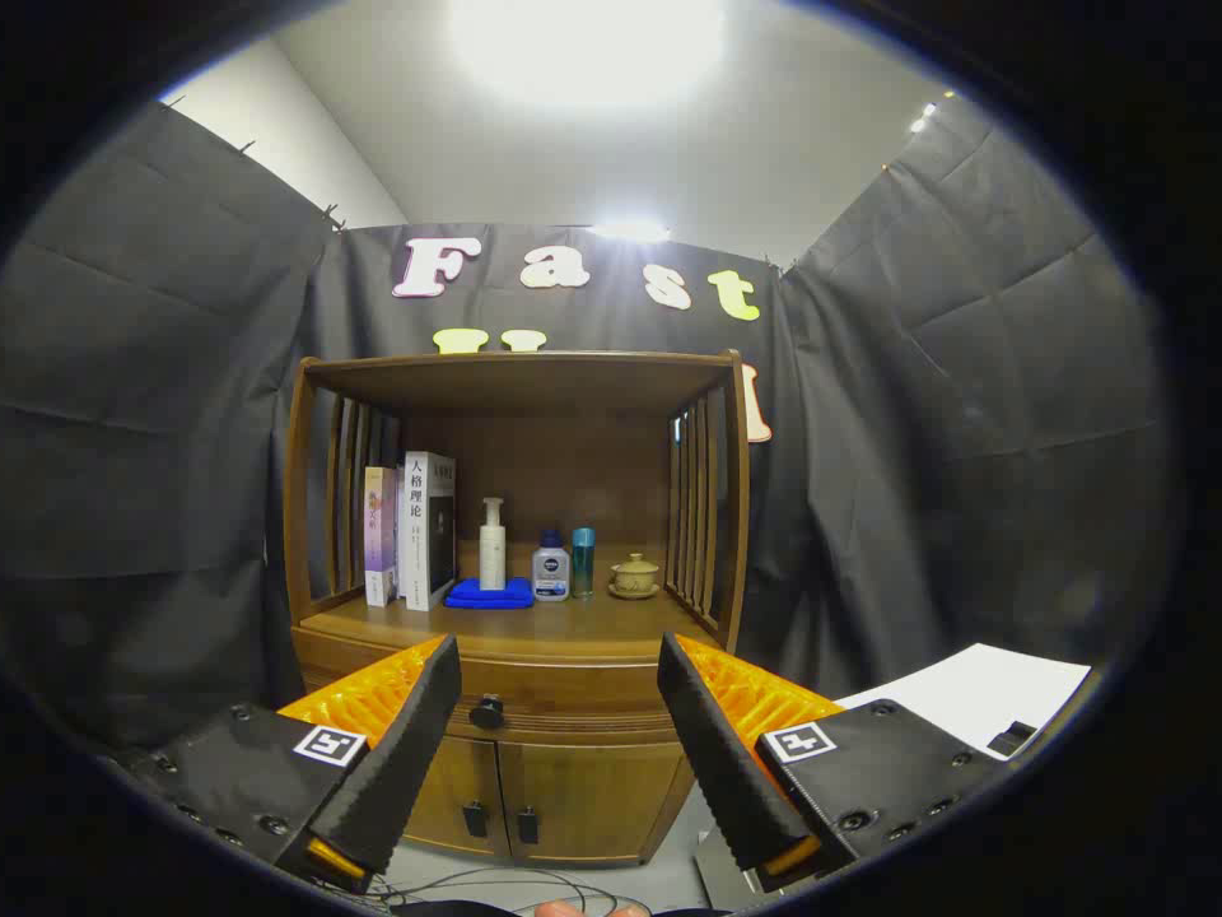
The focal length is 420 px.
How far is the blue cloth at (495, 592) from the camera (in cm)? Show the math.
Real size ≈ 13.0 cm
Edges: (449, 592), (531, 592)
Size in pixels = 531 - 449 = 82 px
Distance from the camera = focal length · real size / size in pixels = 420 · 13.0 / 82 = 66.6 cm
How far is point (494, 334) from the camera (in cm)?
126.0
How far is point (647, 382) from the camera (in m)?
0.545
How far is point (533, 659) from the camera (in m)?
0.431
